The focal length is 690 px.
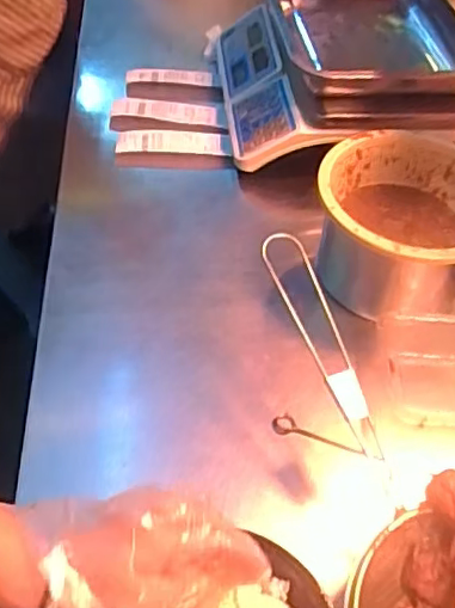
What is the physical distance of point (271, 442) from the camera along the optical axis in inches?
24.37

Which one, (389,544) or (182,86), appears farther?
(182,86)

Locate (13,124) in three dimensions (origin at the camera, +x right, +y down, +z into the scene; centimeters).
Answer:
(-40.8, -34.4, 132.4)

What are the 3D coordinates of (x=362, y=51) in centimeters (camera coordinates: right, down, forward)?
(20.2, -37.9, 99.7)

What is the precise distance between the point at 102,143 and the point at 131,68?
0.234 m

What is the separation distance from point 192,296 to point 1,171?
80.7 cm

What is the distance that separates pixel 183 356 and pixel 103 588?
33.9 centimetres

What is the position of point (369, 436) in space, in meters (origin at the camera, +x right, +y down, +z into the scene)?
(0.119, 0.110, 0.577)

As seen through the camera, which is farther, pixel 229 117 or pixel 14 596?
pixel 229 117

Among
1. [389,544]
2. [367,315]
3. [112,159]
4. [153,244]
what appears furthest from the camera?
[112,159]

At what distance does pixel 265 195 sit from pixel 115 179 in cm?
19.7

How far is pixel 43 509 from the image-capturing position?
38.0 cm

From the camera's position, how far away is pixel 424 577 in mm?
510

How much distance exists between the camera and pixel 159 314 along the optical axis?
0.728 meters

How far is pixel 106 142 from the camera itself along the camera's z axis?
92.5cm

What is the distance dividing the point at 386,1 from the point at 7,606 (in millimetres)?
1020

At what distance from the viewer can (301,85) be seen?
82.6cm

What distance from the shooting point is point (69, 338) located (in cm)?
70.4

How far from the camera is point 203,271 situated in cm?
77.4

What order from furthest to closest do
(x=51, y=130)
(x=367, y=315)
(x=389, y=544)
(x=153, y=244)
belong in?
(x=51, y=130) > (x=153, y=244) > (x=367, y=315) > (x=389, y=544)

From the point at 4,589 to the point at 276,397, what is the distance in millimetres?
338

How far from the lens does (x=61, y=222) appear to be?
81.7 centimetres

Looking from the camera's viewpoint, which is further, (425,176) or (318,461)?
(425,176)
